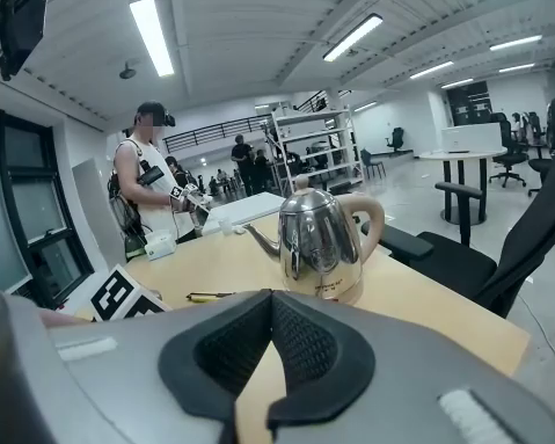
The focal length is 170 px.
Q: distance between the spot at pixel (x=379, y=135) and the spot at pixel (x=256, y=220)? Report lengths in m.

approx. 5.83 m

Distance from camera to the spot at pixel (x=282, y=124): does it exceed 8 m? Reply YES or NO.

NO

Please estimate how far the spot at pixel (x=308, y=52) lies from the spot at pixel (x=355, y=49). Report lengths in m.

approx. 0.80 m

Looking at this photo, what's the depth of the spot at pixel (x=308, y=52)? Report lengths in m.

approx. 2.04 m

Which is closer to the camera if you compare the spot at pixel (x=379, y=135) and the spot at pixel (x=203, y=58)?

the spot at pixel (x=203, y=58)

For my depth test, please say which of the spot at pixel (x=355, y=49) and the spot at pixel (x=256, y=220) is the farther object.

the spot at pixel (x=355, y=49)

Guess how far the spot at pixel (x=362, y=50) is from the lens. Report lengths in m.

approx. 1.97 m

